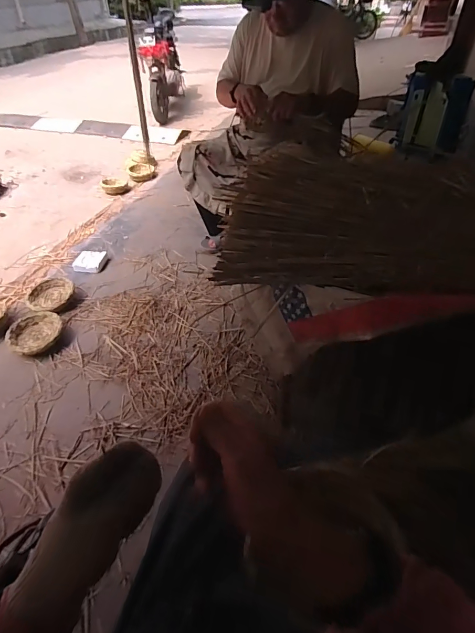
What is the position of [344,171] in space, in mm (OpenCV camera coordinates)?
(240, -330, 831)

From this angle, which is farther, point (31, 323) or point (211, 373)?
point (31, 323)

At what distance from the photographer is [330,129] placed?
142.5cm

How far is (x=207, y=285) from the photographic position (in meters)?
1.550

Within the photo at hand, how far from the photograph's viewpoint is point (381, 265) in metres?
0.685

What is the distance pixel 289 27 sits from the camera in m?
1.277

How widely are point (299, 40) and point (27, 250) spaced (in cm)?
158.9

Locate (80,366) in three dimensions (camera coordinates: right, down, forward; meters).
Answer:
(-0.548, 0.170, 1.292)

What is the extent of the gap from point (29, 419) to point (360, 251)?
1.074 m

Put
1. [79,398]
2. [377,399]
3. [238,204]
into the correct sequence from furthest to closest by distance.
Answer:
[79,398]
[377,399]
[238,204]

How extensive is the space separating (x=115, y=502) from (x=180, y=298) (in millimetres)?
1228

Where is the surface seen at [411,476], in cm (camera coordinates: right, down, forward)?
(18.8, 17.2, 43.0)

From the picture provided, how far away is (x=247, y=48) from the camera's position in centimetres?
146.1

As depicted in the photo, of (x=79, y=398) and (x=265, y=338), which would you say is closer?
(x=265, y=338)

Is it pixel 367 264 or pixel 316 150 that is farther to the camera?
pixel 316 150

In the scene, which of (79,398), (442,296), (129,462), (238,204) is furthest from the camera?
(79,398)

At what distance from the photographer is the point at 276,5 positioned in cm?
120.4

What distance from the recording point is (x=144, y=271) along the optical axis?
1.678 m

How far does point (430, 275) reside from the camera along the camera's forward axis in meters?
0.668

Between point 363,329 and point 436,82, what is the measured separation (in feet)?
7.193

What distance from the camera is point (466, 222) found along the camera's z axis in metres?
0.684

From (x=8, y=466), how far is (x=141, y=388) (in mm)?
409

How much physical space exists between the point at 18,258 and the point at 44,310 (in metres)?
0.583
